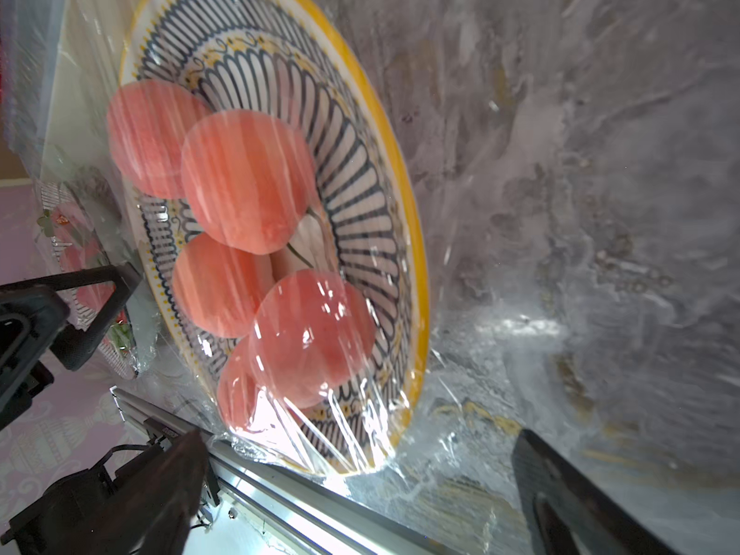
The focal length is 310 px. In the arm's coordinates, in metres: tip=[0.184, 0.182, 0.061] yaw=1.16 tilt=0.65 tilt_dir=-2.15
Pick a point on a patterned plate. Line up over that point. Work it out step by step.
Patterned plate: at (256, 52)
Spot straight below the gripper: (387, 413)
Offset right in the image: about -0.080 m
Offset up in the image: about 0.112 m
Image right, in the arm's axes = (cos(yaw), sin(yaw)) = (cos(1.16), sin(1.16)) = (0.399, 0.917)
Image up, in the arm's axes = (-sin(yaw), cos(yaw)) = (-0.917, 0.399)
Move = offset right * image right + offset up * image up = -0.080 * (0.399, 0.917) + 0.112 * (-0.917, 0.399) = (-0.135, -0.029) m
Goal = tip + move = (0.184, 0.182) + (-0.135, -0.029) = (0.049, 0.153) m
Distance to move = sqrt((-0.135)^2 + (-0.029)^2) = 0.138 m
Already lined up (within 0.02 m)? 0.138 >= 0.02, so no
